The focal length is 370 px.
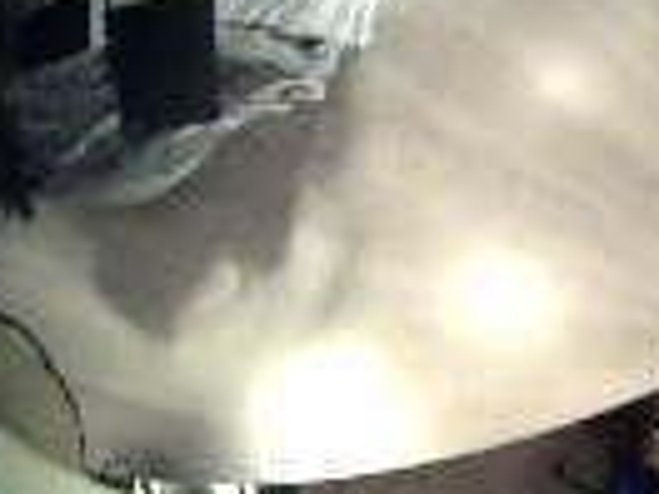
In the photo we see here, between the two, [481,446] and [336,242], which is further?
[481,446]

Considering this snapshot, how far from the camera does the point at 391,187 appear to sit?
0.284m

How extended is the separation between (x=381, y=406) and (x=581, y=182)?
0.897 ft

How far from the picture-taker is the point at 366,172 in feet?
0.925

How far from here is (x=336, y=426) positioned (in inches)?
11.84

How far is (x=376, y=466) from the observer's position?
1.014 ft

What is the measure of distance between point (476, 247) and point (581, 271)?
0.417ft

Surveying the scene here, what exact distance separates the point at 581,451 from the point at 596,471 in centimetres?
22.0

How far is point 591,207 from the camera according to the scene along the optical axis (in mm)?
308

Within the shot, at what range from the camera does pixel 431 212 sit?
0.952ft

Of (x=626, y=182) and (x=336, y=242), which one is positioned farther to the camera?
(x=626, y=182)

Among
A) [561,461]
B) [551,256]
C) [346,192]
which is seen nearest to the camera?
[346,192]

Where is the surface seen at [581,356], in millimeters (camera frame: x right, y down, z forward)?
(248, 122, 328)

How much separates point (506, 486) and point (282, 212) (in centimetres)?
152.2

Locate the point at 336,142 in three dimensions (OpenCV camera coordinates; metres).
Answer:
(0.002, -0.070, 0.277)

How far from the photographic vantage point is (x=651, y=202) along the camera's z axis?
1.043ft

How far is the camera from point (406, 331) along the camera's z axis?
299 mm

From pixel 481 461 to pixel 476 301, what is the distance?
48.88 inches

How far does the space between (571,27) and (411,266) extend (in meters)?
0.270

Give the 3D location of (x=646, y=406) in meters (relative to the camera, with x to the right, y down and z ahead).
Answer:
(1.488, 0.891, 1.362)

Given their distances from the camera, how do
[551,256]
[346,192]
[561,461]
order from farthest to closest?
[561,461], [551,256], [346,192]

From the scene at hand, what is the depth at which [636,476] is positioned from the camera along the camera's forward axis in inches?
50.57
